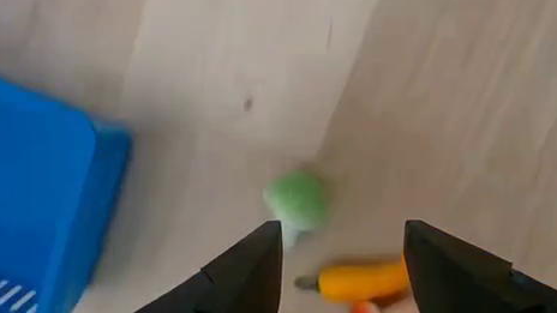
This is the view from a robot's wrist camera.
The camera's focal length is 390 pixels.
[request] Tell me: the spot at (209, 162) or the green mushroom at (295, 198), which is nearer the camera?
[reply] The green mushroom at (295, 198).
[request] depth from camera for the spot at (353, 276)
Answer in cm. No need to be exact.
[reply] Roughly 17 cm.
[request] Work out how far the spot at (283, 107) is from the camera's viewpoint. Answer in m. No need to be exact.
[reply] Roughly 0.17 m.
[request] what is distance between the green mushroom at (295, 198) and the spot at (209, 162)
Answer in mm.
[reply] Roughly 47 mm.
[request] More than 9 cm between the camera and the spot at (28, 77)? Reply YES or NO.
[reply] YES.
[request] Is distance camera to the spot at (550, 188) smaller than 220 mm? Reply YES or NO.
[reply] YES.
